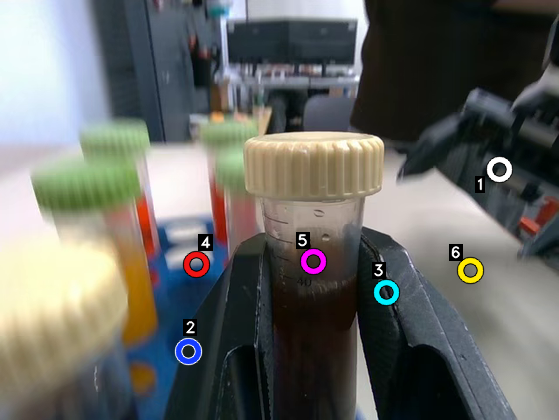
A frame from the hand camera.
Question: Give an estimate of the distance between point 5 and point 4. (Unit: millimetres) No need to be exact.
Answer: 136 millimeters

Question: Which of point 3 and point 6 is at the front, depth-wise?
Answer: point 3

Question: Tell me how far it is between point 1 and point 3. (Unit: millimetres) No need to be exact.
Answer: 197 millimeters

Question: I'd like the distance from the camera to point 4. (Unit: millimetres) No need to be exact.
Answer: 200 millimeters

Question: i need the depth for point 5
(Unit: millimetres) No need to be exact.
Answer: 77 millimeters

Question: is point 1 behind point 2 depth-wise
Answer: yes

